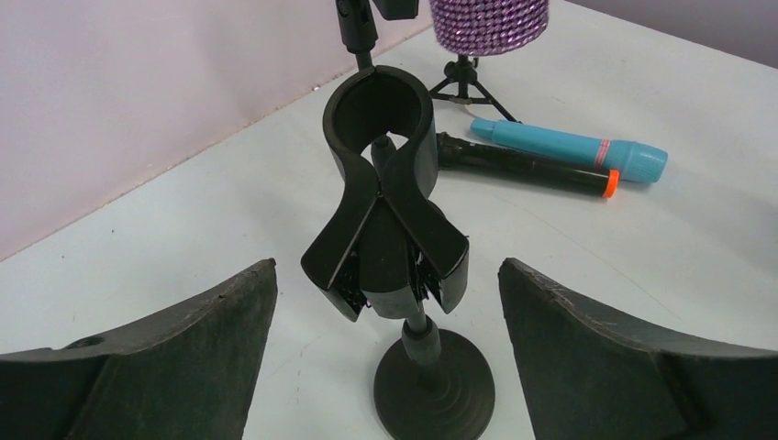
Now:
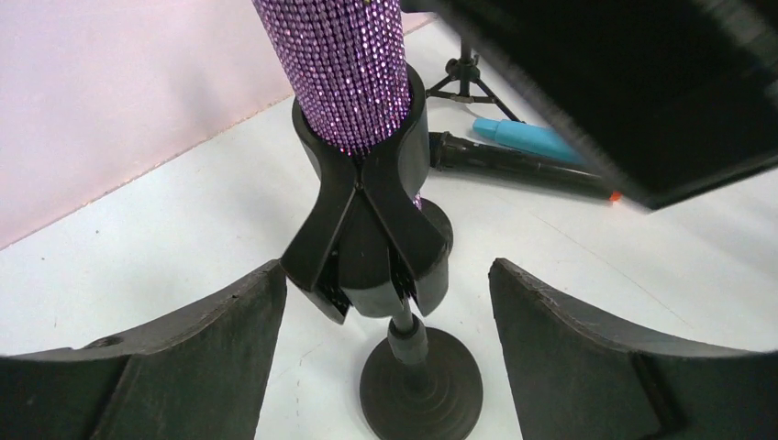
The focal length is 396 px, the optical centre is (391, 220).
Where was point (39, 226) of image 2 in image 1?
[60, 227]
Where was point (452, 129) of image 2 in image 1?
[450, 130]
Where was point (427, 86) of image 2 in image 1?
[428, 89]
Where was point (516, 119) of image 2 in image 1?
[512, 119]
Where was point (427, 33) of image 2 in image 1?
[427, 37]
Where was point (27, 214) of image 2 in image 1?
[49, 216]
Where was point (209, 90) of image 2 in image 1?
[218, 96]
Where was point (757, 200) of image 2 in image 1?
[751, 195]
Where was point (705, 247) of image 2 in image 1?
[698, 242]
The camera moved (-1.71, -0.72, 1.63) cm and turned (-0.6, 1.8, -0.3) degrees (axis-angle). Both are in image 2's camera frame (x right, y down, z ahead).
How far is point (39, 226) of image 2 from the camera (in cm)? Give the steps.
Match in image 1: (60, 227)
Lens distortion: small
Corrected for the turn = (60, 227) rotated by (0.6, -1.8, 0.3) degrees = (38, 221)
Parallax in y = 221 - 226 = -5 px, too small to triangulate
Estimated depth ≈ 55.1 cm
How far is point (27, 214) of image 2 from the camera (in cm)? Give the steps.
Match in image 1: (49, 216)
Lens distortion: small
Corrected for the turn = (49, 216) rotated by (0.6, -1.8, 0.3) degrees = (27, 210)
Parallax in y = 210 - 214 = -4 px, too small to triangulate
Estimated depth ≈ 53.7 cm
